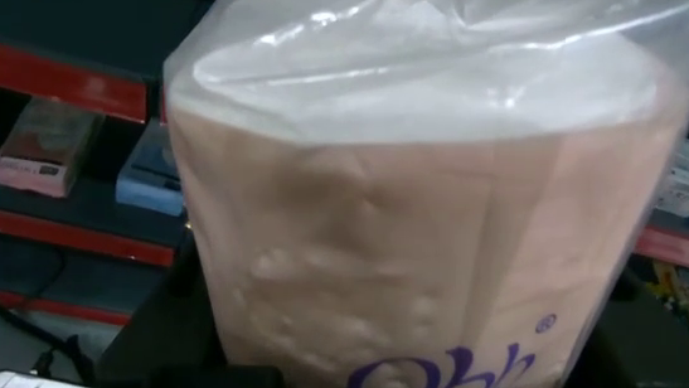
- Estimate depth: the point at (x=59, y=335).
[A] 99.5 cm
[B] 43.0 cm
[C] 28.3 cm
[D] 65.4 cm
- A
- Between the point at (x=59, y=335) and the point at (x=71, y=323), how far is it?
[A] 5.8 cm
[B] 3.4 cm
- B
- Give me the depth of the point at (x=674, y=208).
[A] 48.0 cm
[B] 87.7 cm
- A
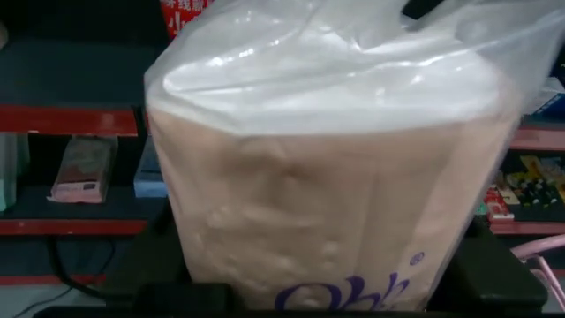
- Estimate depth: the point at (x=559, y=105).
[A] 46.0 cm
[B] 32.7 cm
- A
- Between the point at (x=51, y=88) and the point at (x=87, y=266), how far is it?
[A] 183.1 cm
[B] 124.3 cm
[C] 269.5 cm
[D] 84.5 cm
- D
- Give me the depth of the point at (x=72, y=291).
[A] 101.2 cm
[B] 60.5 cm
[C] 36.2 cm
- A
